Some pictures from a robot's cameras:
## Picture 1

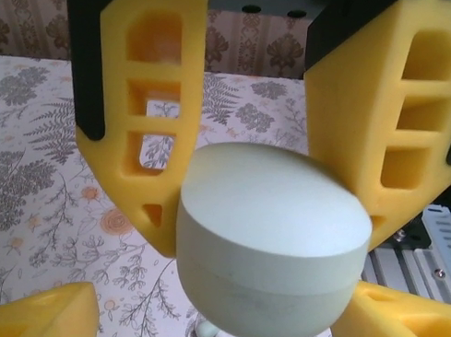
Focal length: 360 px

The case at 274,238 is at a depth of 6.1 cm.
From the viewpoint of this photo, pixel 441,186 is 8.4 cm away.
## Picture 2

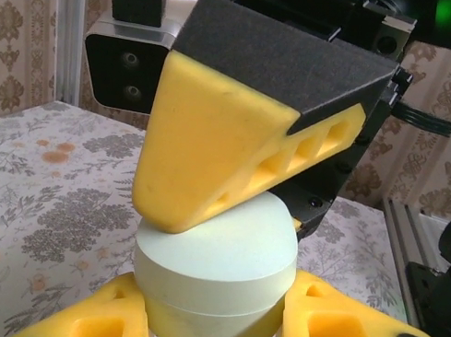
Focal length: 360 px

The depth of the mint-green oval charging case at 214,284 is 7.0 cm.
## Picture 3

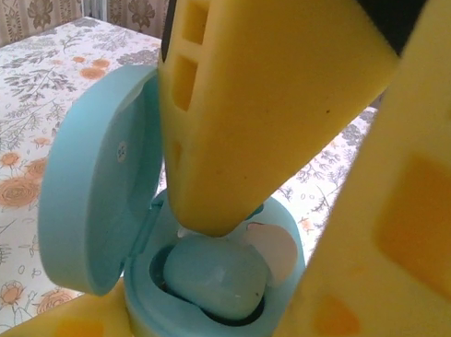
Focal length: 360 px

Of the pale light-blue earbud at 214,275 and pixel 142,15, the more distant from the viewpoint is pixel 142,15.
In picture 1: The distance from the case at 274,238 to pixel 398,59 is 4.4 cm.
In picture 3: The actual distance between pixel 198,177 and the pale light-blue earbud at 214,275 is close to 1.9 cm.
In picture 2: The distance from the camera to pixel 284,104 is 7.5 cm.
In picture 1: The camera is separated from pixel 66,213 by 38.7 cm.
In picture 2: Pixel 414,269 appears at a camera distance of 49.9 cm.
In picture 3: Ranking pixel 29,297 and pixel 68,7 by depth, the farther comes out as pixel 68,7.
